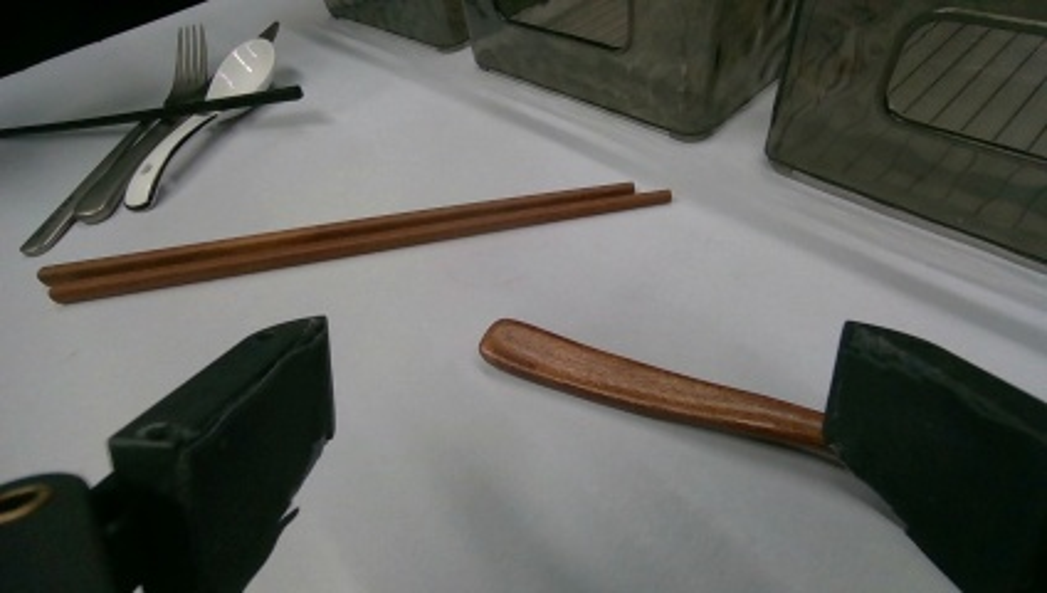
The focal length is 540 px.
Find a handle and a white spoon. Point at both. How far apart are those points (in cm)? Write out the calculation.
Handle: pixel (537, 354), depth: about 15.8 cm
White spoon: pixel (245, 70), depth: about 31.9 cm
Offset across the image: about 22.8 cm
Depth offset = 31.9 - 15.8 = 16.1 cm
Distance = sqrt(offset across the image^2 + depth offset^2) = sqrt(22.8^2 + 16.1^2) = 27.9 cm
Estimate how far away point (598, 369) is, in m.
0.151
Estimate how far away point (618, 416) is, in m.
0.147
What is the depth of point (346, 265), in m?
0.208
